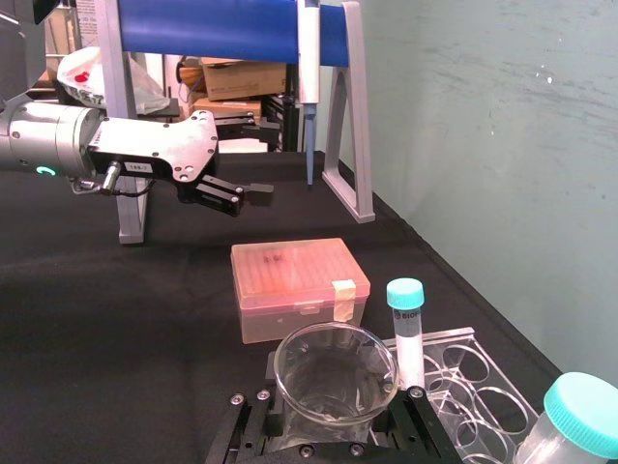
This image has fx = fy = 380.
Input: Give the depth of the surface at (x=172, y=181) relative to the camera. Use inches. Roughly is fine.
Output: approximately 12 in
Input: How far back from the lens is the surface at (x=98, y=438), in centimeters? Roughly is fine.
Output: approximately 26 cm
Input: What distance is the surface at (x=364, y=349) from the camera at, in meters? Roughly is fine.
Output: approximately 0.14 m
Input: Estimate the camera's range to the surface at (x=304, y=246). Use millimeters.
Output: approximately 385 mm
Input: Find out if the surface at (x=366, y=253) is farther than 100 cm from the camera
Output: nope
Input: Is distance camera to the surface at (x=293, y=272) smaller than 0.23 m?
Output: nope
